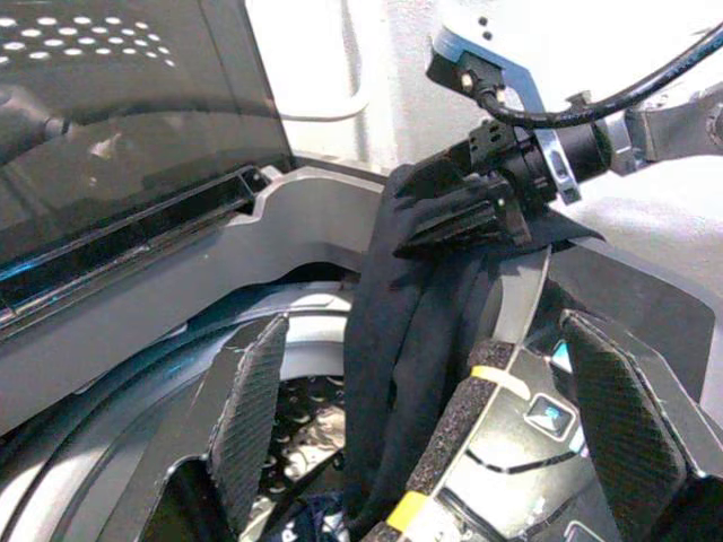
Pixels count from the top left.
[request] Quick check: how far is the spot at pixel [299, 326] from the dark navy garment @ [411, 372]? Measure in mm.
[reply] They're about 204 mm apart.
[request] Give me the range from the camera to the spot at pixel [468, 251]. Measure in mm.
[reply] The camera is 308 mm from the spot at pixel [468, 251].
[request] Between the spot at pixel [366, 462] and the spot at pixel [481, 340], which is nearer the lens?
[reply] The nearer one is the spot at pixel [481, 340].
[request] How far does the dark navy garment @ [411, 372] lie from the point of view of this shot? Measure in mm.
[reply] The depth is 311 mm.
